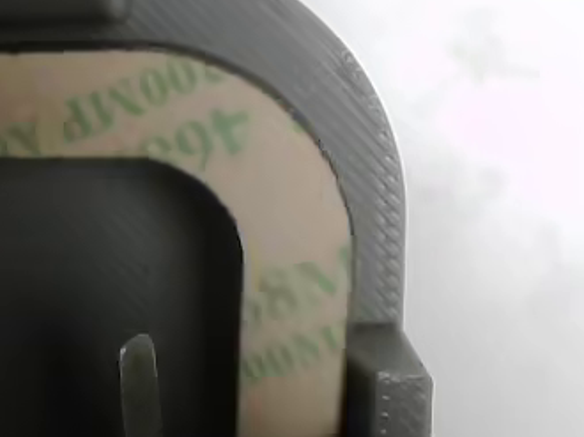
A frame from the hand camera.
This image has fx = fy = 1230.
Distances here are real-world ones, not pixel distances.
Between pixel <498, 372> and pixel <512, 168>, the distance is 3 centimeters.
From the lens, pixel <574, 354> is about 20 centimeters away.
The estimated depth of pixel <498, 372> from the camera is 20 centimeters.
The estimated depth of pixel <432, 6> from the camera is 19 centimeters.
